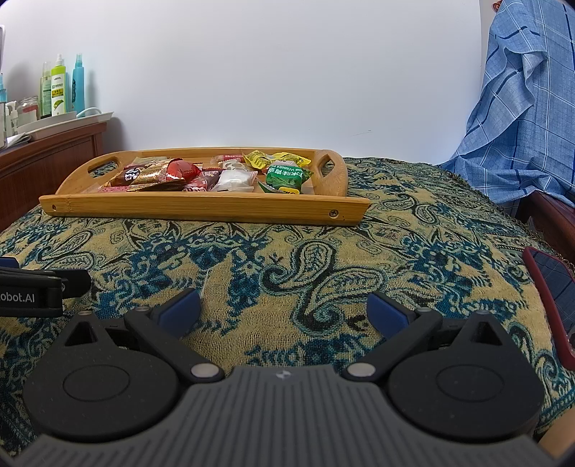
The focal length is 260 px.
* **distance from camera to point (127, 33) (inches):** 19.2
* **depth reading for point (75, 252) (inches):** 7.1
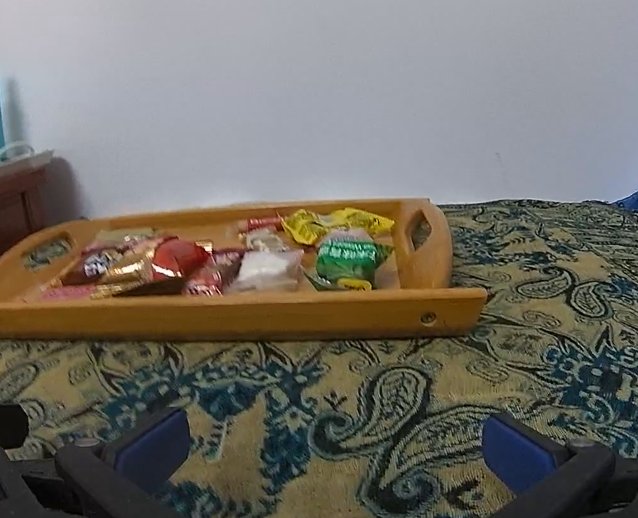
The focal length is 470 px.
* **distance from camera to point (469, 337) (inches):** 9.6
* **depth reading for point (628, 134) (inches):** 23.9
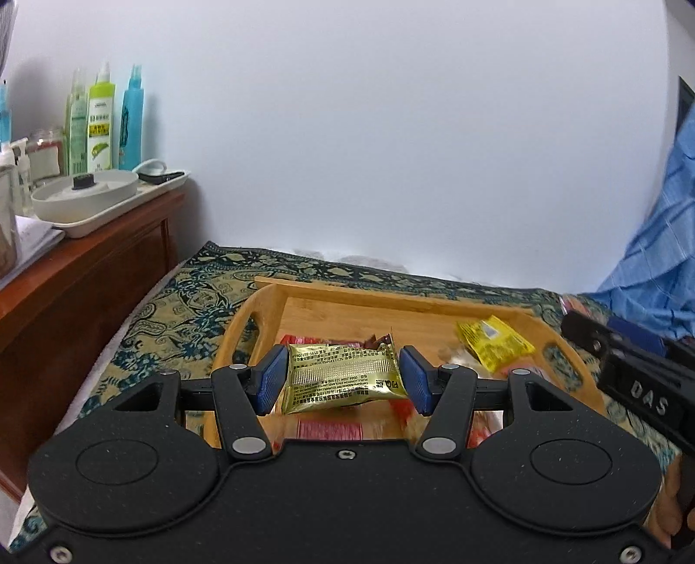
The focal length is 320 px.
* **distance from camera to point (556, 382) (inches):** 11.3
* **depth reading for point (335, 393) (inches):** 5.5
